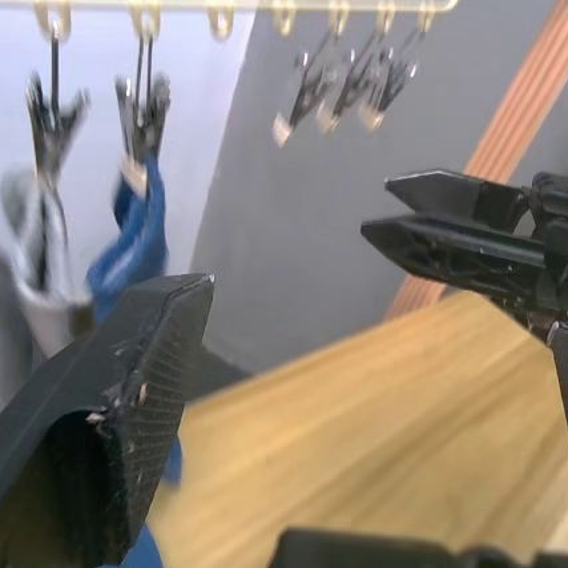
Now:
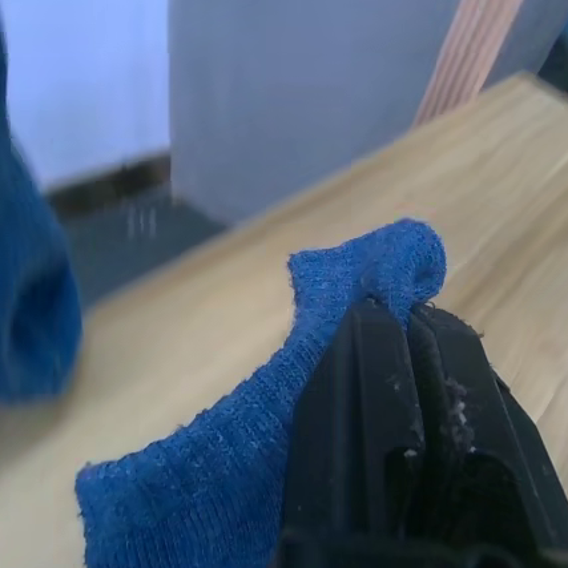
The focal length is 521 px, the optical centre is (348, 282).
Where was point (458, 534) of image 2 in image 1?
on the gripper
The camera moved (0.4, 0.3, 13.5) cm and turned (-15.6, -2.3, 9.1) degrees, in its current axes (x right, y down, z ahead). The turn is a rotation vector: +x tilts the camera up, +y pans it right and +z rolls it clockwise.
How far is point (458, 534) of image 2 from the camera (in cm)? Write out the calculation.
In image 1: it moves with the camera, so can't triangulate
Depth by eye ~ 6.2 cm
